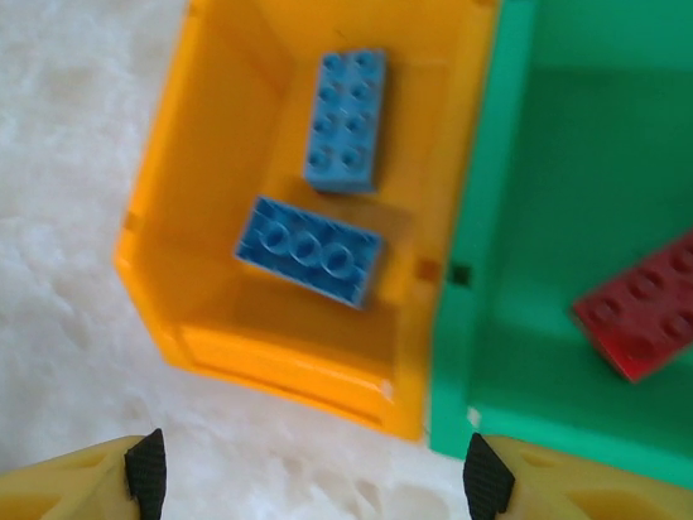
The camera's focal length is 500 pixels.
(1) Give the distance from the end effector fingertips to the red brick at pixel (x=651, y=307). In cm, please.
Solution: 14.0
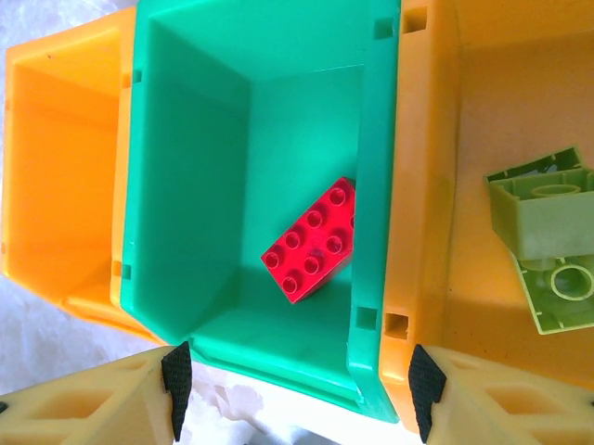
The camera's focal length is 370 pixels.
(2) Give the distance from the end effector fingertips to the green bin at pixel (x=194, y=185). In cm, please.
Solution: 12.5
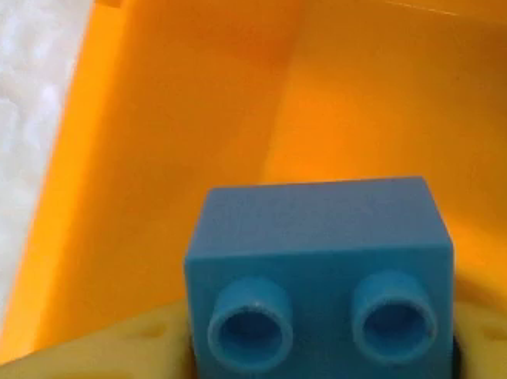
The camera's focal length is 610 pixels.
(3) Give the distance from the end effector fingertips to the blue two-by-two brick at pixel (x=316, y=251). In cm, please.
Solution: 2.9
